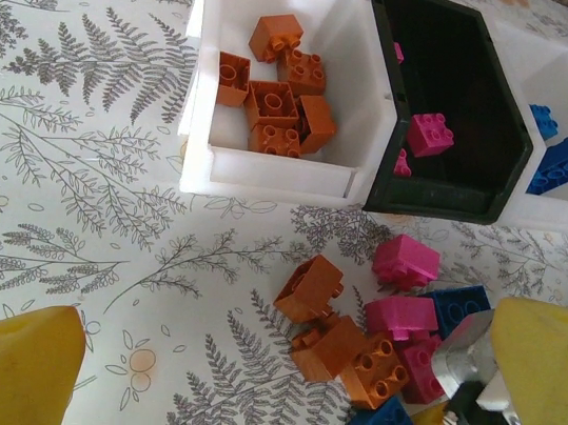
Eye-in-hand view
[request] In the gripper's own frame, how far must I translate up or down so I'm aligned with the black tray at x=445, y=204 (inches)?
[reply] Down 3.1 in.
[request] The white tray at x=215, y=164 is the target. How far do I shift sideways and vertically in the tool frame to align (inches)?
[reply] Left 1.5 in; down 1.0 in.
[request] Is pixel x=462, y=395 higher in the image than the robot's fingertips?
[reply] No.
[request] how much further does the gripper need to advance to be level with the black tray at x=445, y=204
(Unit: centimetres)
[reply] 18.7 cm.
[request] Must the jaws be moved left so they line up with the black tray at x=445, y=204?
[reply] No.
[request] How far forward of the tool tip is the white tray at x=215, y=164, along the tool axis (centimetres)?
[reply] 14.1 cm.
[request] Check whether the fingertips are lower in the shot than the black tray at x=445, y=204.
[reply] Yes.
